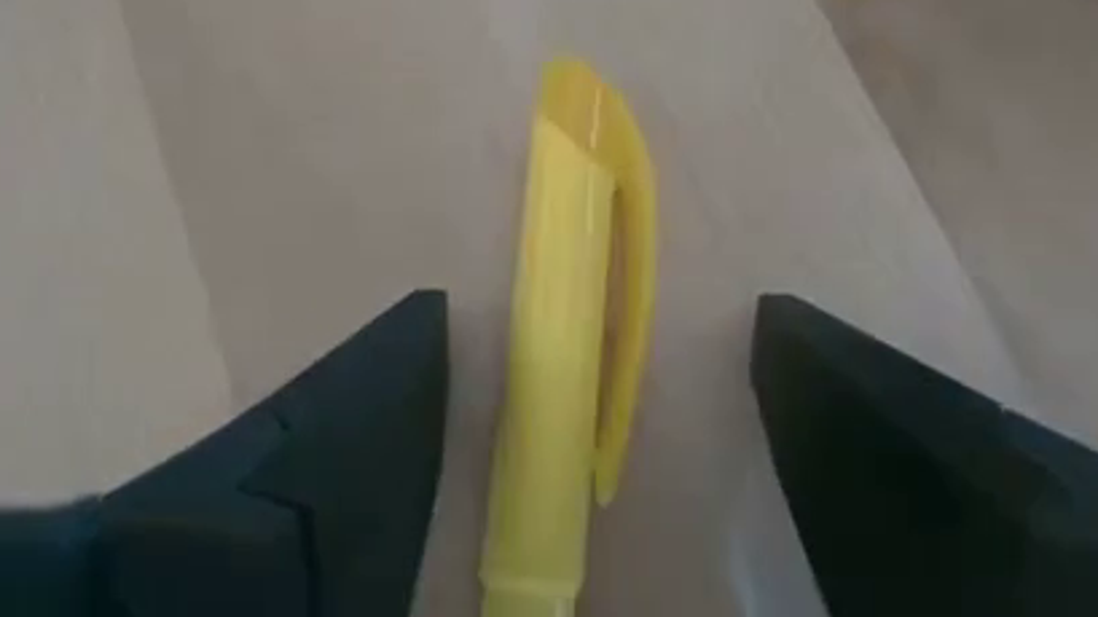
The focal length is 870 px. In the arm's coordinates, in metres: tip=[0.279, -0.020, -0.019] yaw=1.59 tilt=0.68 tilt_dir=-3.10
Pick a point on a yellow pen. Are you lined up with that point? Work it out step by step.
Yellow pen: at (573, 387)
Spot straight below the gripper: (621, 347)
Error right in the picture ≈ -0.006 m
Error up in the picture ≈ -0.006 m
Picture right, in the arm's axes = (cos(yaw), sin(yaw)) = (cos(1.59), sin(1.59)) = (-0.019, 1.000)
Picture up, in the arm's axes = (-sin(yaw), cos(yaw)) = (-1.000, -0.019)
Move = error right × picture right + error up × picture up = -0.006 × (-0.019, 1.000) + (-0.006) × (-1.000, -0.019) = (0.006, -0.006) m
New position = tip + move = (0.279, -0.020) + (0.006, -0.006) = (0.285, -0.026) m
Distance to move = √(0.006² + (-0.006)²) = 0.008 m
Lined up (within 0.02 m)? 0.008 < 0.02, so yes
